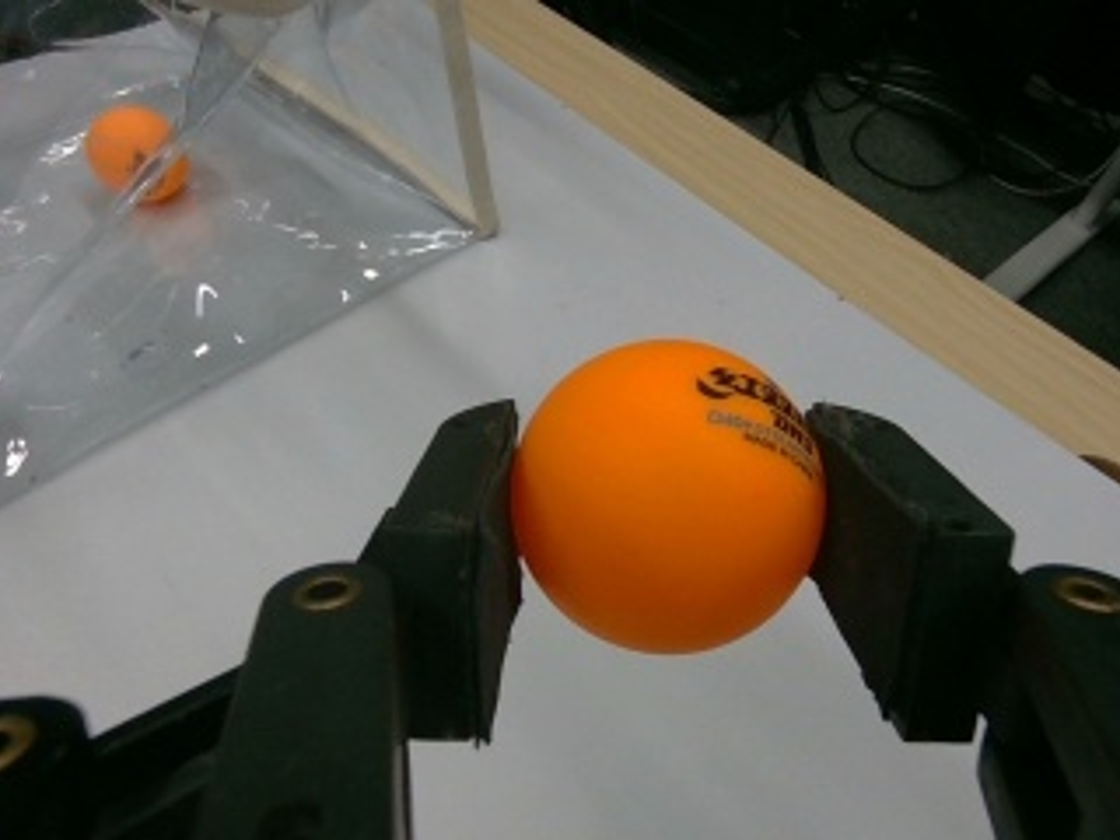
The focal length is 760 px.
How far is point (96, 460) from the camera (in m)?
0.275
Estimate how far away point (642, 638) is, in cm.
8.6
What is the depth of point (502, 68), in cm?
46.1
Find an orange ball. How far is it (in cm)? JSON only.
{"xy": [666, 491], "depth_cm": 7.9}
